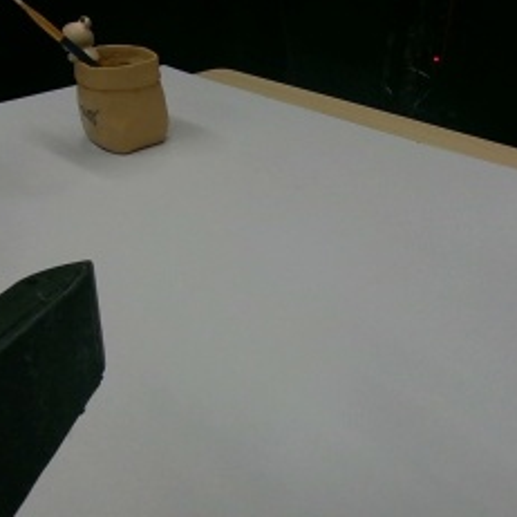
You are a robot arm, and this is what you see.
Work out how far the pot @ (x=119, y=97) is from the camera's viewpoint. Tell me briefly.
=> Around 405 millimeters.
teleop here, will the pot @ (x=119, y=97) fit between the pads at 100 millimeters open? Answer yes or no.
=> Yes.
